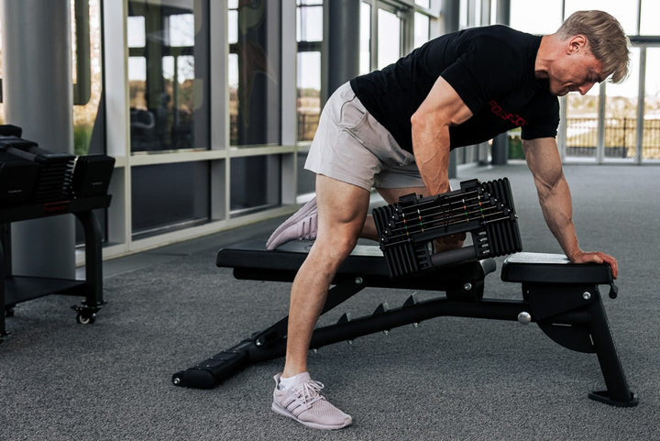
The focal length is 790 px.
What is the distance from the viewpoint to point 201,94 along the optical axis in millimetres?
5684

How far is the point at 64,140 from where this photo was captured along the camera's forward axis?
3547 millimetres

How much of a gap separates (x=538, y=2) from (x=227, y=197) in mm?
10628

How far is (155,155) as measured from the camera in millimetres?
4961

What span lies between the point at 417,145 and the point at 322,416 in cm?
76

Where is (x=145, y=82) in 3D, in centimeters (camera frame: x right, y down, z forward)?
(-117, -87, 500)

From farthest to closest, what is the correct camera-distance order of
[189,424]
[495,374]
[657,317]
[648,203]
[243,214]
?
[648,203] → [243,214] → [657,317] → [495,374] → [189,424]

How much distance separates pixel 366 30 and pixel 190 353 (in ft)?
20.9

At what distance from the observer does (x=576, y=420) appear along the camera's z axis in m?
2.15

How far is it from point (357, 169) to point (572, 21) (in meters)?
0.68

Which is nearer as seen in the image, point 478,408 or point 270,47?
point 478,408

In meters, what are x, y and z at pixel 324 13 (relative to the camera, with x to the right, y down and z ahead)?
(-0.05, -1.94, 7.38)

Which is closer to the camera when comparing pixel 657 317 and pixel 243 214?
pixel 657 317

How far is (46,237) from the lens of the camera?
3570 millimetres

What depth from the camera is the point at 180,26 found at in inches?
210

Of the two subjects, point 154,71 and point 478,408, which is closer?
point 478,408

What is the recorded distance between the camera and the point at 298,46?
7.17 m

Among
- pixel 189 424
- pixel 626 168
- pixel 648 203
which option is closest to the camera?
pixel 189 424

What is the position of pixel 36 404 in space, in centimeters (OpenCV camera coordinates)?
(-84, 52, 224)

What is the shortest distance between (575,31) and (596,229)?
13.9ft

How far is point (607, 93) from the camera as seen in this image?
1422cm

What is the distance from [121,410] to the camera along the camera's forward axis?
2201 millimetres

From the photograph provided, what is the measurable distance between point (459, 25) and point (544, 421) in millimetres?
10393
